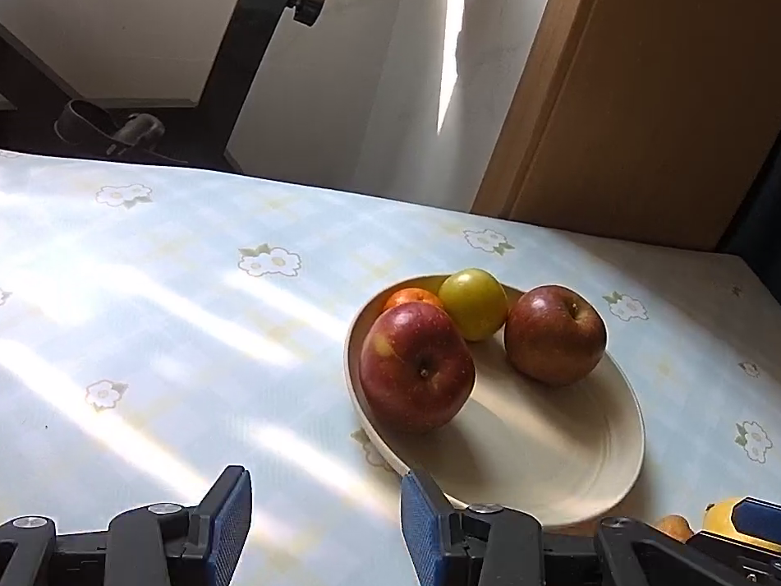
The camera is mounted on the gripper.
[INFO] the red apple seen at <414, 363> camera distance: 30.2 centimetres
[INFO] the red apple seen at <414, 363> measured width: 5.9 centimetres
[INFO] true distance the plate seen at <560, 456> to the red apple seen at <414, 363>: 12.0 centimetres
